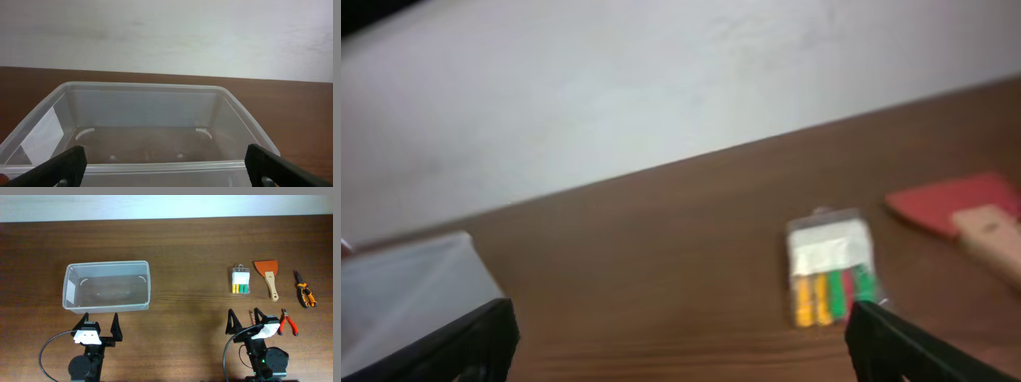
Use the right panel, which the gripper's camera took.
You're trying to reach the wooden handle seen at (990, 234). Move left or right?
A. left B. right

B

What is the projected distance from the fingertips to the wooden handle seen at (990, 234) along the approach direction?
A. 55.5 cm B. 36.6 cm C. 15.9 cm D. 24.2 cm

C

